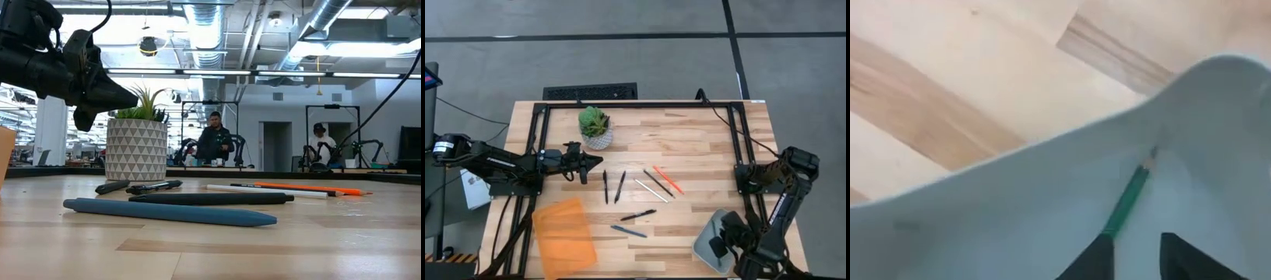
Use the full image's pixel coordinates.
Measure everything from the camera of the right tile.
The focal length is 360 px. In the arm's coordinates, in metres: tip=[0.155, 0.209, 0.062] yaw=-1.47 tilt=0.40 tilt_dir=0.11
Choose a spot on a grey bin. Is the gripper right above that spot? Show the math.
Grey bin: pixel (971, 221)
Going straight down, the gripper lands at: (1123, 225)
Gap right in the image ≈ -0.081 m
Gap up in the image ≈ 0.001 m
Image right, in the arm's axes = (cos(yaw), sin(yaw)) = (cos(-1.47), sin(-1.47)) = (0.101, -0.995)
Image up, in the arm's axes = (-sin(yaw), cos(yaw)) = (0.995, 0.101)
Move = gap right · image right + gap up · image up = -0.081 · (0.101, -0.995) + 0.001 · (0.995, 0.101) = (-0.007, 0.081) m
Target = tip + move = (0.155, 0.209) + (-0.007, 0.081) = (0.148, 0.290) m
Length of the move = √((-0.007)² + 0.081²) = 0.081 m
Lined up (within 0.02 m)? 0.081 ≥ 0.02, so no
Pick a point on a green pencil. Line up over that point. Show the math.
Green pencil: pixel (1127, 200)
Going straight down, the gripper lands at: (1123, 225)
Gap right in the image ≈ 0.002 m
Gap up in the image ≈ 0.014 m
Image right, in the arm's axes = (cos(yaw), sin(yaw)) = (cos(-1.47), sin(-1.47)) = (0.101, -0.995)
Image up, in the arm's axes = (-sin(yaw), cos(yaw)) = (0.995, 0.101)
Move = gap right · image right + gap up · image up = 0.002 · (0.101, -0.995) + 0.014 · (0.995, 0.101) = (0.014, -0.001) m
Target = tip + move = (0.155, 0.209) + (0.014, -0.001) = (0.169, 0.208) m
Length of the move = √(0.014² + (-0.001)²) = 0.014 m
Lined up to begin with (within 0.02 m)? 0.014 < 0.02, so yes
